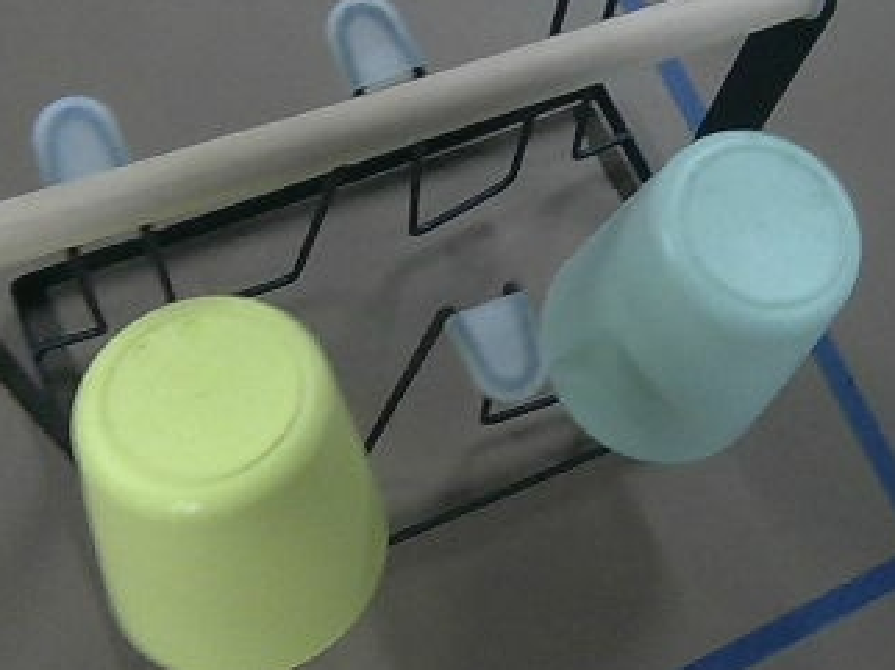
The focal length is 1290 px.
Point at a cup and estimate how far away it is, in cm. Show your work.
Position in the image: (234, 510)
Endpoints: (89, 522), (364, 454)
Apparent size = √((364 - 89)² + (522 - 454)²) = 283 px
Actual size ≈ 6.4 cm
Depth = focal length · actual size / apparent size = 1290 · 6.4 / 283 = 29.2 cm
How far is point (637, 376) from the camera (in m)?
0.35
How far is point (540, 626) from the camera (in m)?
0.44
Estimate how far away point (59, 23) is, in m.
0.49
